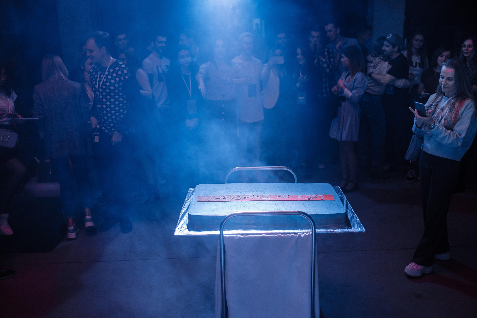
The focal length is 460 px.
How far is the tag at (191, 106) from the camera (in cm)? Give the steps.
Opposite edges: (190, 99), (192, 113)
Physical size ~ 16.4 cm
Apparent size = sqrt((192 - 190)**2 + (113 - 99)**2) = 14 px
Distance = focal length * physical size / apparent size = 460 * 16.4 / 14 = 538.9 cm
